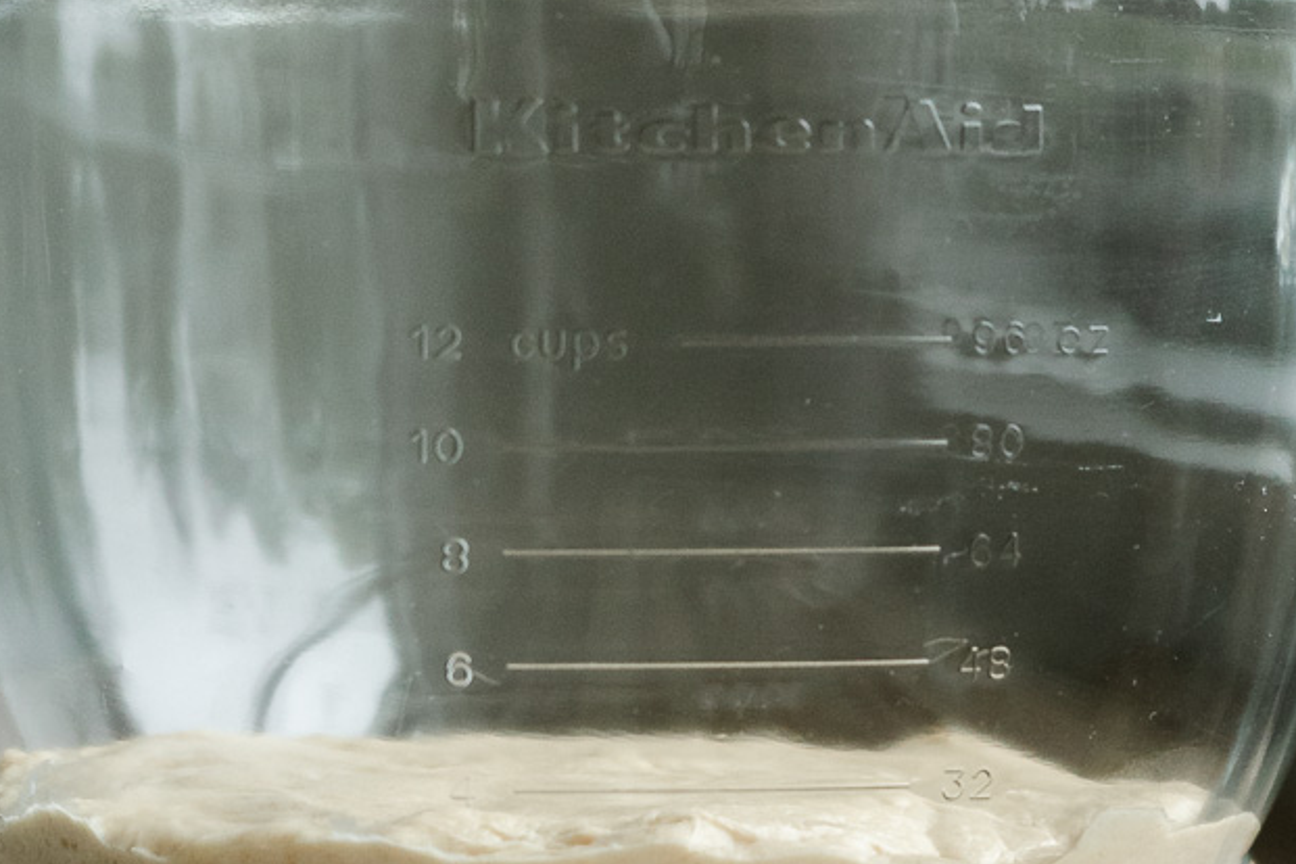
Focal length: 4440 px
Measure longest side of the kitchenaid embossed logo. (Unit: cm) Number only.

8.2

